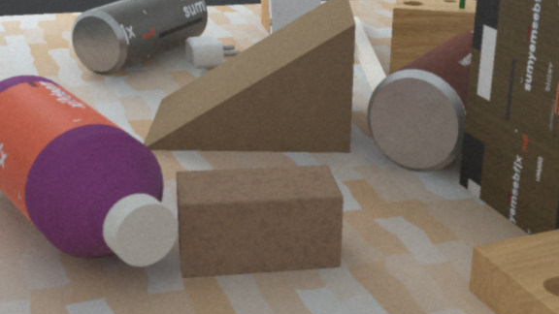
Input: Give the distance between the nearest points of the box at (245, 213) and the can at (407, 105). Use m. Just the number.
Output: 0.099
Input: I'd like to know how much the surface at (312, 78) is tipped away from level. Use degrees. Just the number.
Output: 90
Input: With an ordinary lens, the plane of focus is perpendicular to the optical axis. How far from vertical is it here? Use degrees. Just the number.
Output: 22
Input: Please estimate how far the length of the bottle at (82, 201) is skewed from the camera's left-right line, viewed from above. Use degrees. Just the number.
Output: 57
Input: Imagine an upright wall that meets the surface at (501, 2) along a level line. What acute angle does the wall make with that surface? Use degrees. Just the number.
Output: 0
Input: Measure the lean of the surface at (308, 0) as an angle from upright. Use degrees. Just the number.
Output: 15
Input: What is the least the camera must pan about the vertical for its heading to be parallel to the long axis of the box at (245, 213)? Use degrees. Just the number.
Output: 82
